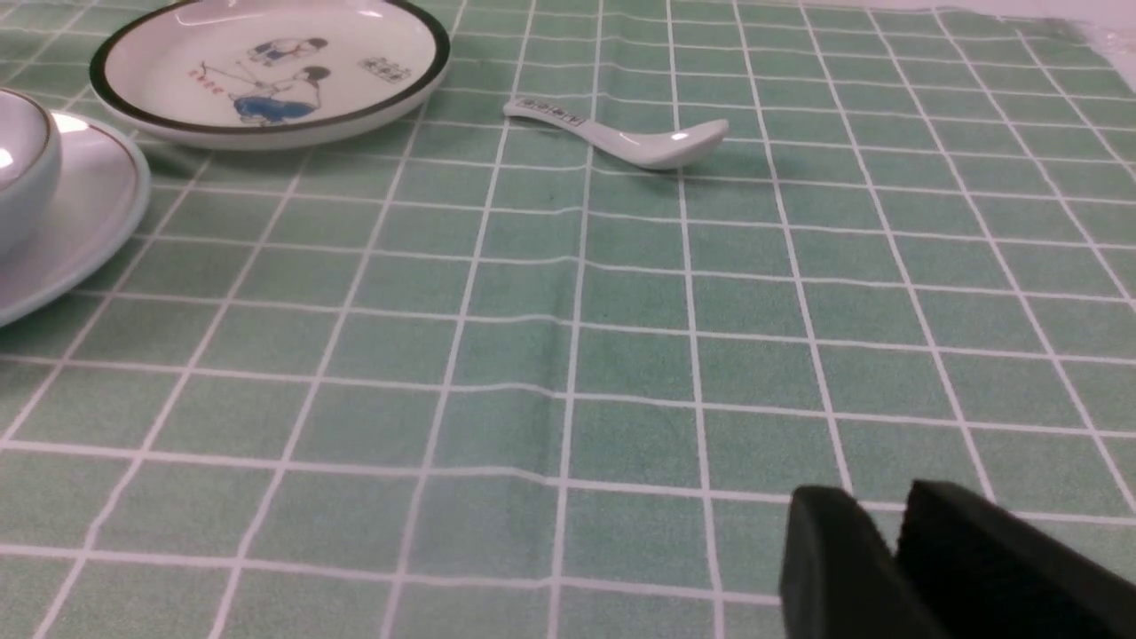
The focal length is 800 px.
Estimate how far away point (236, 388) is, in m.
0.299
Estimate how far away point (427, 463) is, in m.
0.278
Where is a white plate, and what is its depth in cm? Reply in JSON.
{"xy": [231, 74], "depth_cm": 46.5}
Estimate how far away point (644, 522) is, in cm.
26.4
